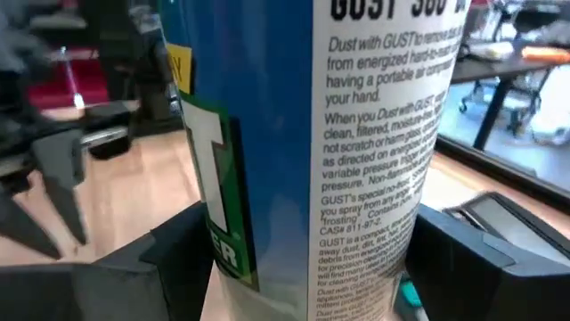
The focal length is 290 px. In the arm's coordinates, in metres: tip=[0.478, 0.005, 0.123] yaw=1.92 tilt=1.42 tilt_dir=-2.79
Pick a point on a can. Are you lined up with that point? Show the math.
Can: pixel (311, 134)
Going straight down, the gripper lands: below the picture
Gap right in the picture ≈ -0.007 m
Gap up in the picture ≈ -0.041 m (as if seen from straight overhead; perspective puts the point's pixel above the landing spot)
Picture right, in the arm's axes = (cos(yaw), sin(yaw)) = (cos(1.92), sin(1.92)) = (-0.342, 0.940)
Picture up, in the arm's axes = (-sin(yaw), cos(yaw)) = (-0.940, -0.342)
Move = gap right × picture right + gap up × picture up = -0.007 × (-0.342, 0.940) + (-0.041) × (-0.940, -0.342) = (0.041, 0.007) m
Goal = tip + move = (0.478, 0.005) + (0.041, 0.007) = (0.519, 0.012) m
Length of the move = √(0.041² + 0.007²) = 0.042 m
Lined up (within 0.02 m)? 0.042 ≥ 0.02, so no
